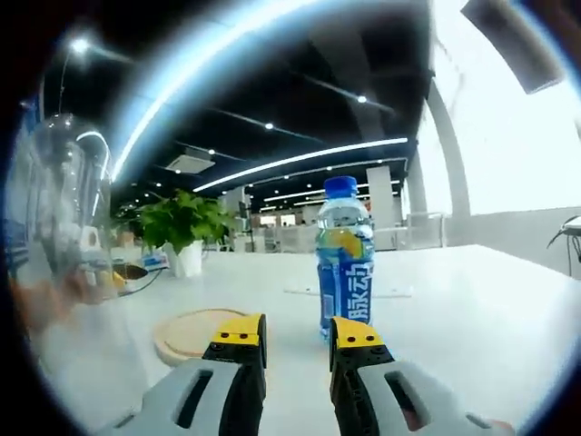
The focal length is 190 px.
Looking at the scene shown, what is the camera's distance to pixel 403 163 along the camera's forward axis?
470.4cm

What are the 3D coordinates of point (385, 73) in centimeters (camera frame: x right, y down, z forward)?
(120.1, -207.3, 184.0)

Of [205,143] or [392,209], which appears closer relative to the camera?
[205,143]

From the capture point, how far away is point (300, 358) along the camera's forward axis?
183mm

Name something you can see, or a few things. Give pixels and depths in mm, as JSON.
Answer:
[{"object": "flat sheet", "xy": [392, 292], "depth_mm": 358}, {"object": "potted green plant", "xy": [181, 232], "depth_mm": 547}]

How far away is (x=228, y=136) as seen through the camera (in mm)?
3201

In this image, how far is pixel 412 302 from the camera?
292 millimetres

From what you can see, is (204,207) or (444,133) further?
(444,133)

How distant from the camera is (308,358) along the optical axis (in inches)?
7.17

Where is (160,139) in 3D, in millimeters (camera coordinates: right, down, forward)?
(-2652, -1609, 2721)

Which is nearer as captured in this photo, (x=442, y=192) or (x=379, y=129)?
(x=442, y=192)

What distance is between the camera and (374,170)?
16.219ft

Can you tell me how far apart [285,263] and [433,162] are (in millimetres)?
2995

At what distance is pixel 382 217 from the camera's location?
15.458 feet

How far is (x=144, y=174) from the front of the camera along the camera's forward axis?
146.23 inches

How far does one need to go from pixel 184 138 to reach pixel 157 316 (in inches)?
146.24

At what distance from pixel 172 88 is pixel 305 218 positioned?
4069 millimetres

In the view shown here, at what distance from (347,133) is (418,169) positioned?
5.880ft
